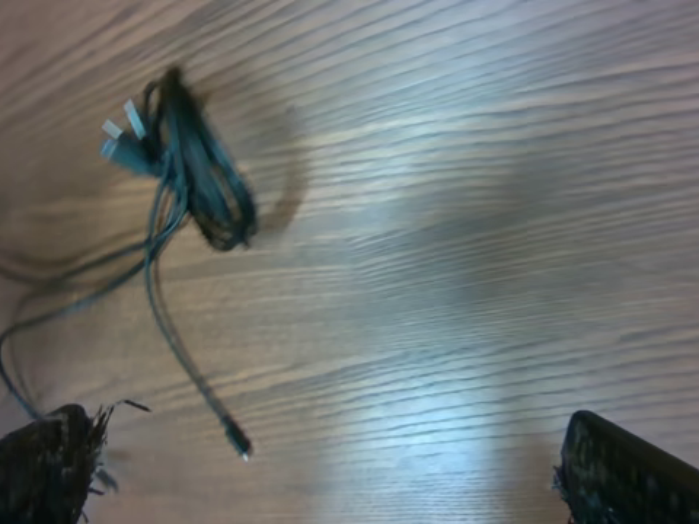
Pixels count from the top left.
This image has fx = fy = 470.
From the camera, how far is point 34,189, in cm? Number only.
=> 38.5
Please report the distance between the lens and point 219,54. Use cm. Number only.
=> 32.4
Report the depth value at point 513,227. Use cm. Number only.
=> 31.1
is point 286,351 further away than 17cm from cam
Return a boolean.
=> true
Which is closer: point 302,488, point 338,57?
=> point 338,57
